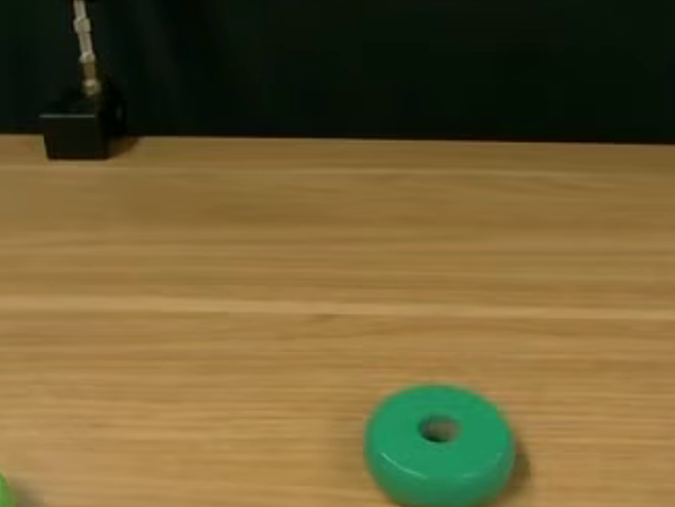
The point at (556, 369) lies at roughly 38.0 cm from the camera.
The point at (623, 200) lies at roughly 53.3 cm from the camera.
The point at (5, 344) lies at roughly 40.2 cm from the camera.
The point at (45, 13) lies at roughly 69.4 cm from the camera.
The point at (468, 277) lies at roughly 45.0 cm from the camera.
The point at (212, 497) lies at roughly 31.4 cm from the camera.
